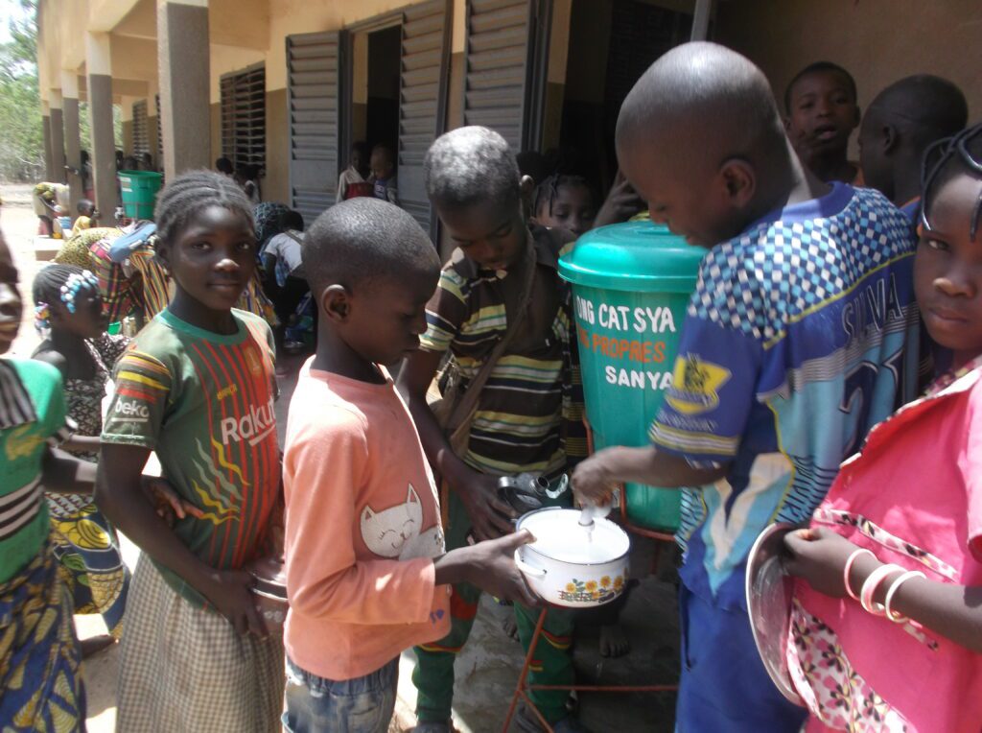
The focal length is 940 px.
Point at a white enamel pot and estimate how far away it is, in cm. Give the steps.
Position in the image: (572, 558)
Edge pixels: (518, 528), (626, 580)
Span in pixels = sqrt((626 - 518)**2 + (580 - 528)**2) = 120 px
Real span ~ 19.7 cm
Distance = focal length * real span / span in pixels = 940 * 19.7 / 120 = 154.3 cm
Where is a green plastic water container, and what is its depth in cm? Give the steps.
Position in the image: (629, 339)
Edge pixels: (626, 224), (642, 525)
Span in pixels = sqrt((642 - 626)**2 + (525 - 224)**2) = 301 px
Real span ~ 52.0 cm
Distance = focal length * real span / span in pixels = 940 * 52.0 / 301 = 162.4 cm
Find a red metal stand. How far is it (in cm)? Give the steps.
Position in the image: (537, 633)
Edge pixels: (543, 727), (622, 485)
Span in pixels = sqrt((622 - 543)**2 + (727 - 485)**2) = 255 px
Real span ~ 57.3 cm
Distance = focal length * real span / span in pixels = 940 * 57.3 / 255 = 211.2 cm
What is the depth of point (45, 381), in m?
1.745
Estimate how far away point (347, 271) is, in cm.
151.5
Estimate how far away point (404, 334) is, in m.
1.557
